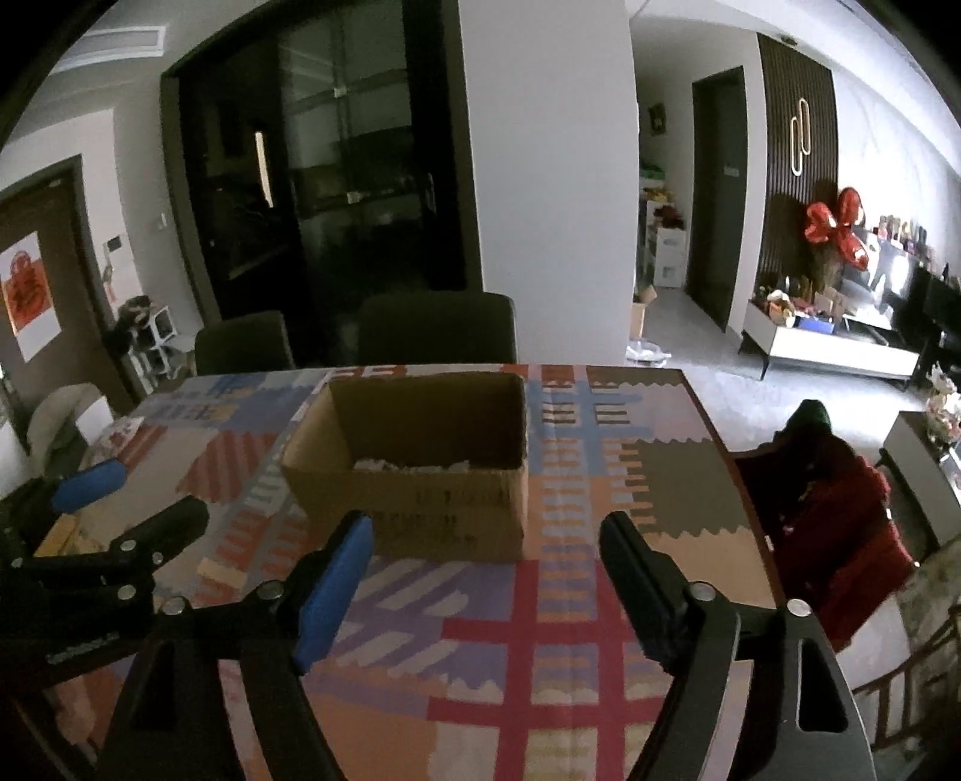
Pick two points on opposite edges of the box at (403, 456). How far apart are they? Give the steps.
Actual size ≈ 20.0 cm
Opposite edges: (403, 377), (403, 557)
Size in pixels = 557 − 377 = 180 px
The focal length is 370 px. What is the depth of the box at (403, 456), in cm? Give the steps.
Distance from the camera = focal length × actual size ÷ size in pixels = 370 × 20.0 ÷ 180 = 41.1 cm
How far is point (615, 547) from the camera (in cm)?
9.9
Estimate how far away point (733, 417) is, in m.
1.619
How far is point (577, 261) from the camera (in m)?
1.293
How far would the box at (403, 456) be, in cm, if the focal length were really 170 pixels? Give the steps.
Distance from the camera = focal length × actual size ÷ size in pixels = 170 × 20.0 ÷ 180 = 18.9 cm
